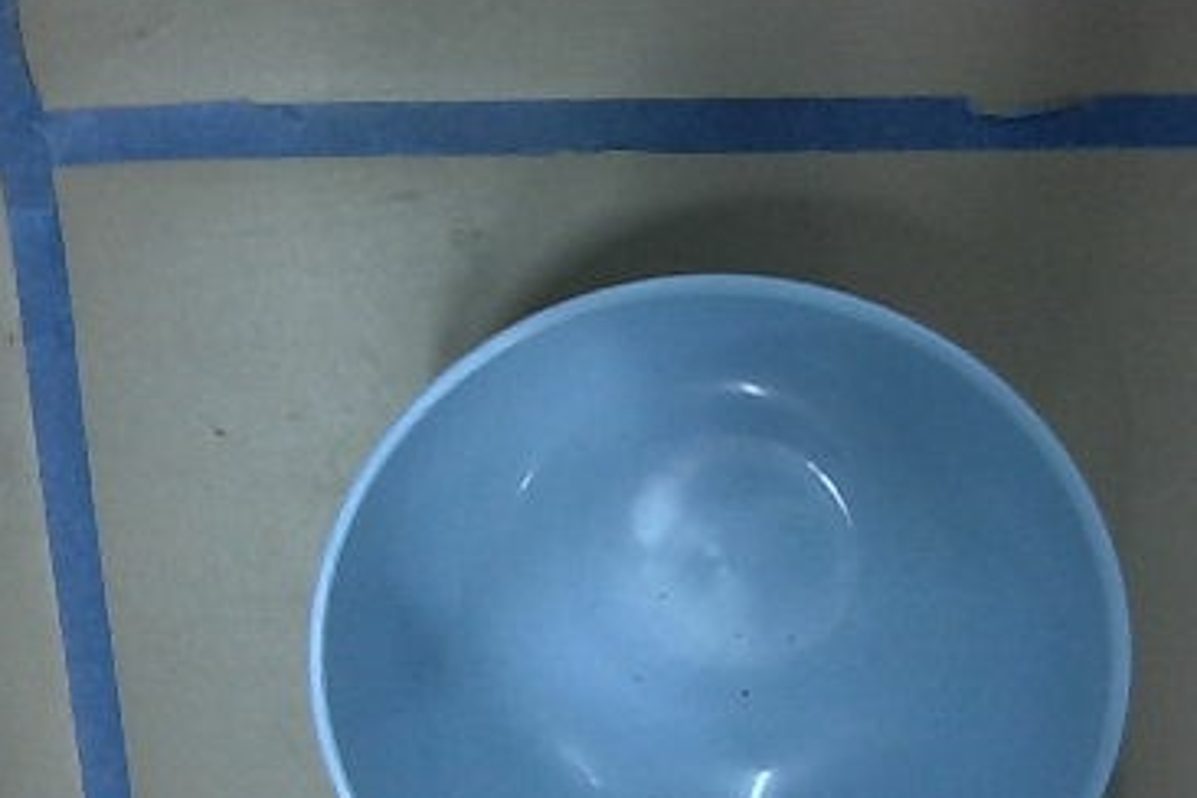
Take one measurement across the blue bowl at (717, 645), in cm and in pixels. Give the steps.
Real size ≈ 13.4 cm
Opposite edges: (312, 654), (1126, 654)
Size in the image = 1126 - 312 = 814 px
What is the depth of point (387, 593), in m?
0.264
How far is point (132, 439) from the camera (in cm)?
29.7
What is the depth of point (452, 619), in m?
0.284
